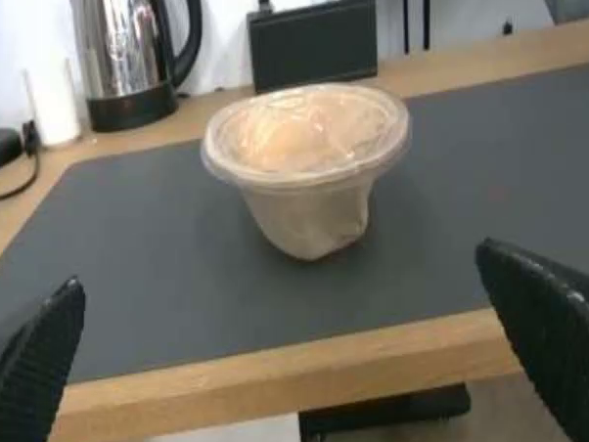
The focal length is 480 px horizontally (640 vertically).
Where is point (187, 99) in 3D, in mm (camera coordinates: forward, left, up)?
(850, 196, 165)

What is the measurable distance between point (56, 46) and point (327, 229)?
2.320 ft

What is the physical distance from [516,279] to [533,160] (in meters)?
0.35

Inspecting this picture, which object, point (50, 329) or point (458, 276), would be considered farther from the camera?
point (458, 276)

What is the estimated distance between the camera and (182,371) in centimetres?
26.3

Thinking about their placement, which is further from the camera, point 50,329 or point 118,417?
point 118,417

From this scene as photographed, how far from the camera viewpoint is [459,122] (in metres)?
0.54

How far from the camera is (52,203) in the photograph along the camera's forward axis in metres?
0.49

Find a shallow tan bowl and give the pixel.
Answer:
(307,162)

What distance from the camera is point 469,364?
0.857ft

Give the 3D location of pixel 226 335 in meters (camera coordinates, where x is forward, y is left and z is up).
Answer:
(0.285, 0.042, -0.052)

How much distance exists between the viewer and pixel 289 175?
0.28 m

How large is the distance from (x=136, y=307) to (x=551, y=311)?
0.28 meters

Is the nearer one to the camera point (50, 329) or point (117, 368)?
point (50, 329)

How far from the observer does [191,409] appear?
0.25 metres

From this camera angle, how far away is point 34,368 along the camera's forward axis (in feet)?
0.29

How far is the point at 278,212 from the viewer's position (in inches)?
12.25

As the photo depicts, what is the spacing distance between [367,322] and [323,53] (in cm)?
53.2
